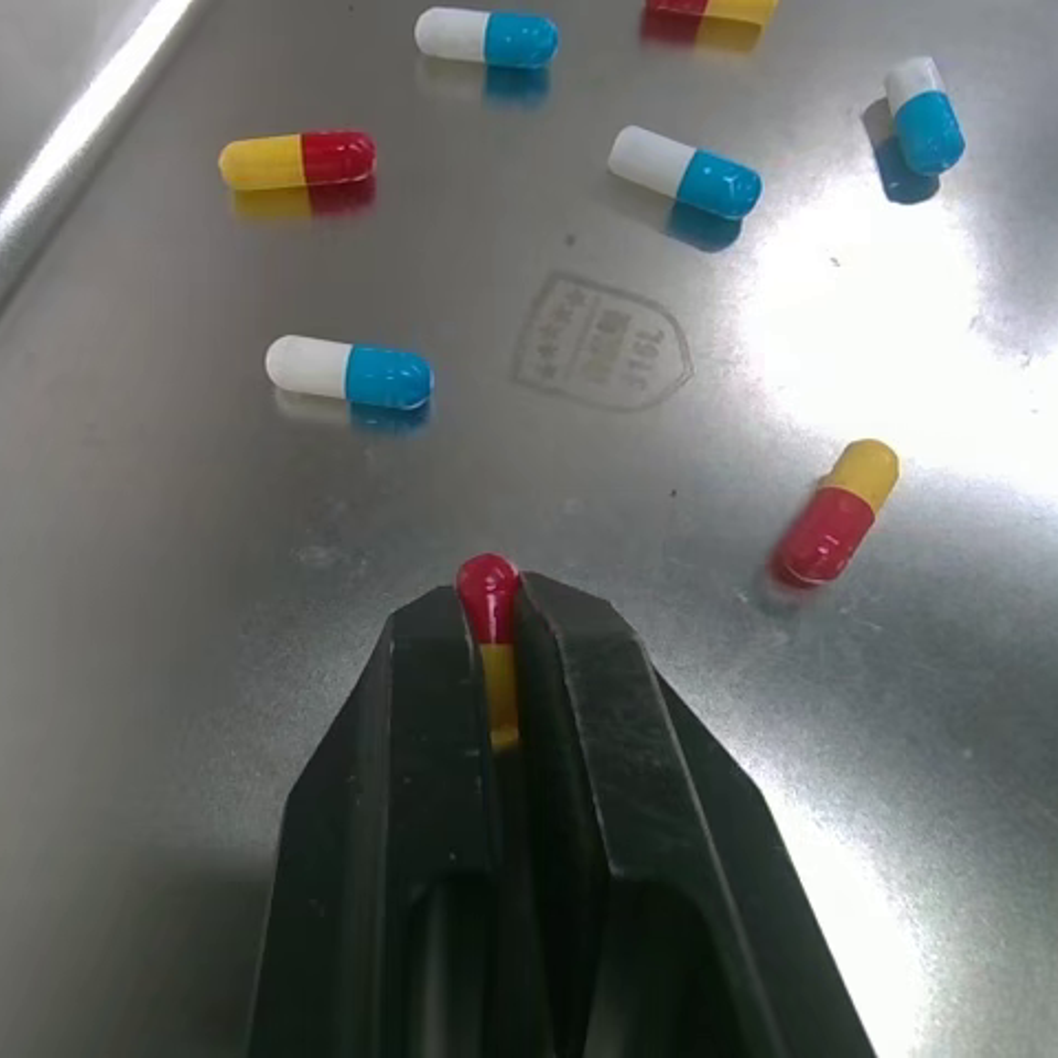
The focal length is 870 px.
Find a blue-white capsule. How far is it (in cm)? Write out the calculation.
Position in the image: (523, 42)
Opposite edges: (414, 31), (557, 44)
Span in the image = √((557 − 414)² + (44 − 31)²) = 144 px
Physical span ≈ 2.3 cm
Depth = focal length × physical span / span in the image = 870 × 2.3 / 144 = 13.9 cm
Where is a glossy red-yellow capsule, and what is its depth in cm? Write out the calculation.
Position in the image: (825, 534)
Opposite edges: (793, 584), (885, 446)
Span in the image = √((885 − 793)² + (584 − 446)²) = 166 px
Physical span ≈ 2.1 cm
Depth = focal length × physical span / span in the image = 870 × 2.1 / 166 = 11.0 cm
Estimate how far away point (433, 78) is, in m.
0.138
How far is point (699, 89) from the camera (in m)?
0.135
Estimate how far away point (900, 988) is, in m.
0.087
